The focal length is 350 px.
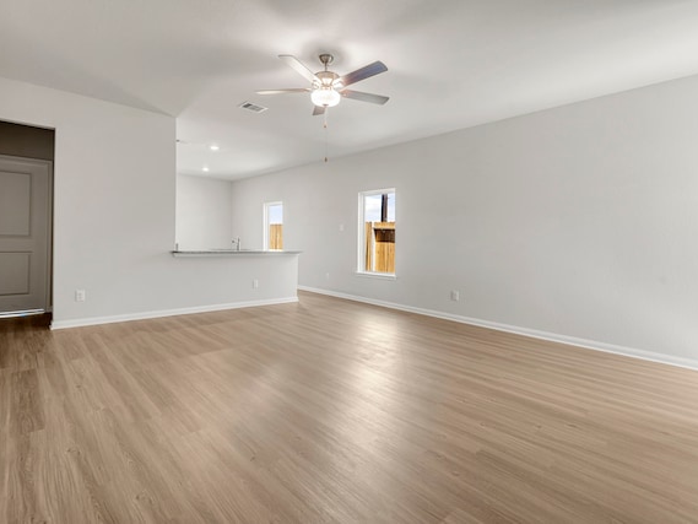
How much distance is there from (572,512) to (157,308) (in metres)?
4.74

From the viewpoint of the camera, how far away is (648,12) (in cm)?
246

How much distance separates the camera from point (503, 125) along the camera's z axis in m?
4.54

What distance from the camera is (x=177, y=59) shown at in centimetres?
309

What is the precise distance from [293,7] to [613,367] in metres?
3.95

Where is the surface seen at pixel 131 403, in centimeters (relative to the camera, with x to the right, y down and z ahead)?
(-138, 90, 221)

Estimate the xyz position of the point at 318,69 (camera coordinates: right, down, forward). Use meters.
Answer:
(-0.29, -1.76, 3.23)

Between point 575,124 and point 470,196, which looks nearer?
point 575,124

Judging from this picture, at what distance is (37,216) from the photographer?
470 centimetres

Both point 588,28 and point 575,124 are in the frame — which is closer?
point 588,28

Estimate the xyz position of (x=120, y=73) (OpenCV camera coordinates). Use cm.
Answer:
(-221, -183, 336)

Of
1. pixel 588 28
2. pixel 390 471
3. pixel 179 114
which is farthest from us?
pixel 179 114

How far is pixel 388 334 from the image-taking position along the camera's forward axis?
4.16 meters

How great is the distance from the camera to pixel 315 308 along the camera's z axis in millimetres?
5576

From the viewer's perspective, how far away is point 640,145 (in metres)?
3.59

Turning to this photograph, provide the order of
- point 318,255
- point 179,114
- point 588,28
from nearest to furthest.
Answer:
point 588,28 < point 179,114 < point 318,255

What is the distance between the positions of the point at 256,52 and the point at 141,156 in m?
2.40

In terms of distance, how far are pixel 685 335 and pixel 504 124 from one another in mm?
2910

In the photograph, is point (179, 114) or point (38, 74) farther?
point (179, 114)

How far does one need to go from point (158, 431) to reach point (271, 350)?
1.55m

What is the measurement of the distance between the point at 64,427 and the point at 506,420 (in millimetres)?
2517

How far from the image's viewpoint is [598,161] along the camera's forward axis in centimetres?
384

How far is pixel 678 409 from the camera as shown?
2453mm
